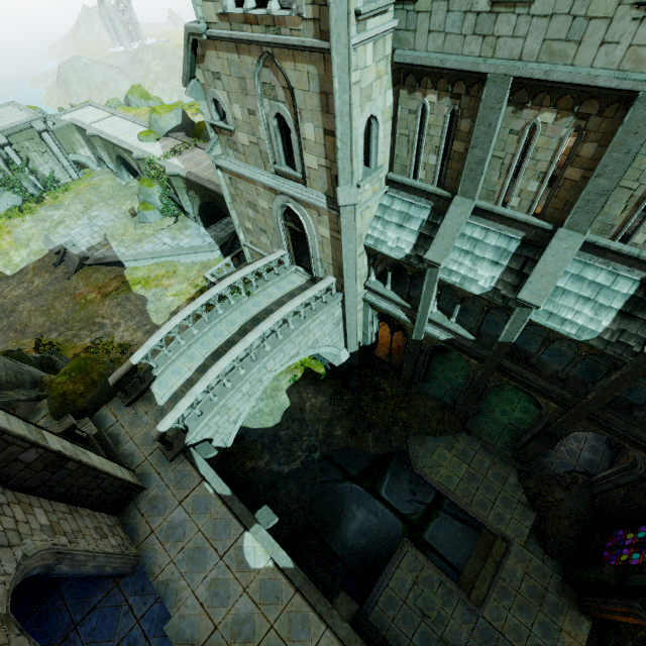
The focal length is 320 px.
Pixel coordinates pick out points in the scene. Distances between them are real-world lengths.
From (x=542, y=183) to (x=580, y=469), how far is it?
45.0ft

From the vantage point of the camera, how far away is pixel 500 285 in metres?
10.8

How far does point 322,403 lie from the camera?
18.5 m

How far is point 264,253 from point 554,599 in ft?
64.2

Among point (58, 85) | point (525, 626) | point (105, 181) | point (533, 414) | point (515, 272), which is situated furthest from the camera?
point (58, 85)

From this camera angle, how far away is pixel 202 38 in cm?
1047

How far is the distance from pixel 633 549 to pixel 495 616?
654 cm

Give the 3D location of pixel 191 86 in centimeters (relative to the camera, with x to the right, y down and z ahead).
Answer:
(-506, -909, 1240)

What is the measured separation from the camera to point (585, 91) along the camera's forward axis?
7.36 meters

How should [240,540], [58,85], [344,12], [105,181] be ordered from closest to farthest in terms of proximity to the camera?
[344,12]
[240,540]
[105,181]
[58,85]

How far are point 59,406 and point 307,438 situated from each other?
11.0m

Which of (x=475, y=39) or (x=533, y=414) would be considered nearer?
(x=475, y=39)

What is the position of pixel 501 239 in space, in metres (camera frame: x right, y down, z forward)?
(5.90, -2.76, 10.70)

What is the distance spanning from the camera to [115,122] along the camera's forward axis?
32344 millimetres

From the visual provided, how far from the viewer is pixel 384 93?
1001cm

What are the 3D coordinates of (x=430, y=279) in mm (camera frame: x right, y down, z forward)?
(4061, -1659, 12203)

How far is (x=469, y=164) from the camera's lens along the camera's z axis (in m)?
9.88

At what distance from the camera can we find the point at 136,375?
12328mm

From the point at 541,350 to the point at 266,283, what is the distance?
11452mm

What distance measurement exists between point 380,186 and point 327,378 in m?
11.0

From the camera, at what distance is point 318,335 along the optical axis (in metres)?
15.1

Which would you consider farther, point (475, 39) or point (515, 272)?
point (515, 272)

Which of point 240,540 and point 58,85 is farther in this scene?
point 58,85
